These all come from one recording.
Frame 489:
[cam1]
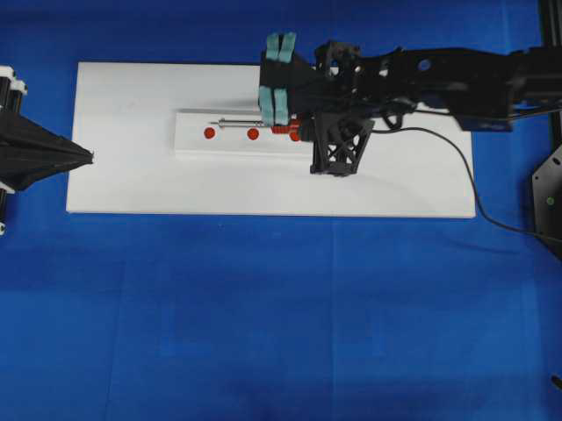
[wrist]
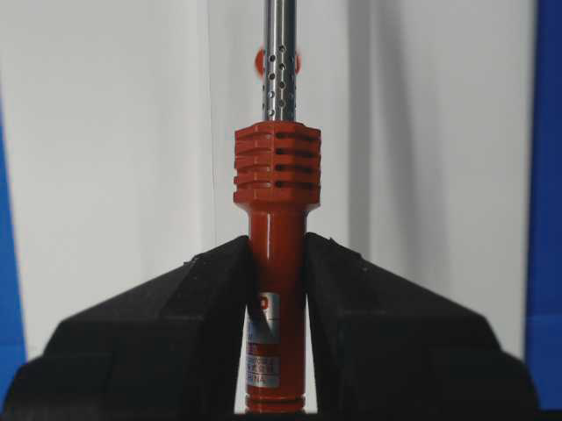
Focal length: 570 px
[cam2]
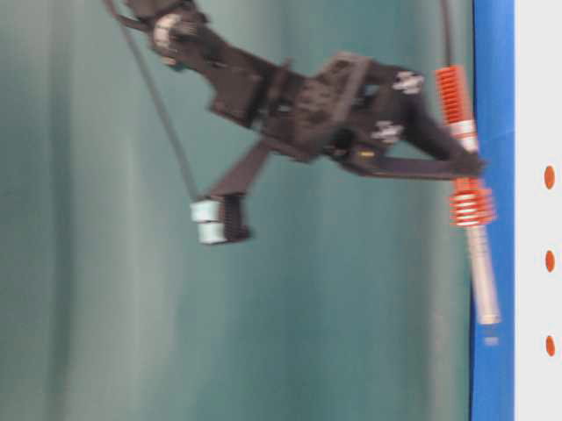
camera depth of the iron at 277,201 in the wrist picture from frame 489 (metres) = 0.15
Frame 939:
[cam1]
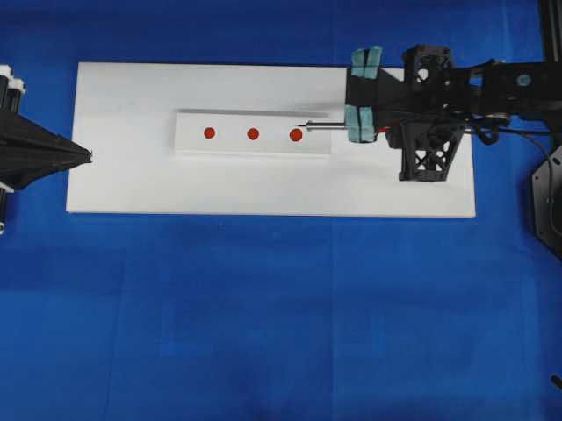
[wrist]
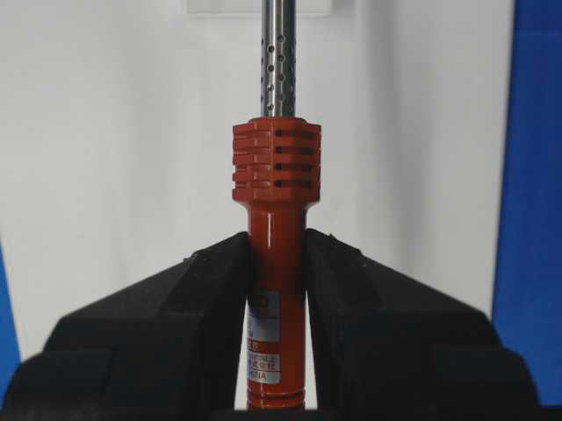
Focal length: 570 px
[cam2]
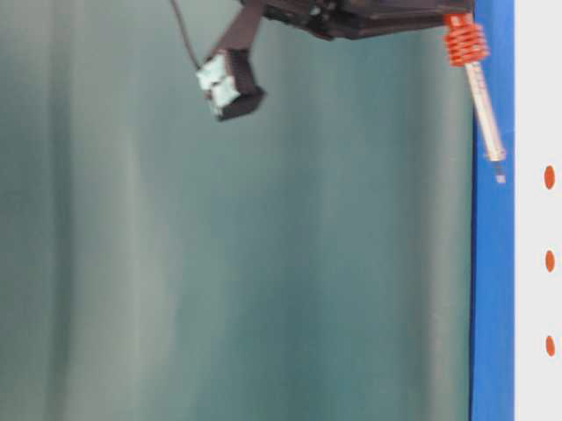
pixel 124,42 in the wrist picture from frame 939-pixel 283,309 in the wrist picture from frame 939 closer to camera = pixel 283,309 in the wrist picture from frame 939
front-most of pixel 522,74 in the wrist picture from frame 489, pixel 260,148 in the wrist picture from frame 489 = pixel 260,148 in the wrist picture from frame 489
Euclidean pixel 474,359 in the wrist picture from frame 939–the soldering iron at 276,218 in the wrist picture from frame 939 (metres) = 0.08
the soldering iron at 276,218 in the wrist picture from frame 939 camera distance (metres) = 0.15
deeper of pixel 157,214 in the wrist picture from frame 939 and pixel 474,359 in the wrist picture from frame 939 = pixel 157,214 in the wrist picture from frame 939
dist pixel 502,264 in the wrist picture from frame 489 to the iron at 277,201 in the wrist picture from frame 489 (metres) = 0.15
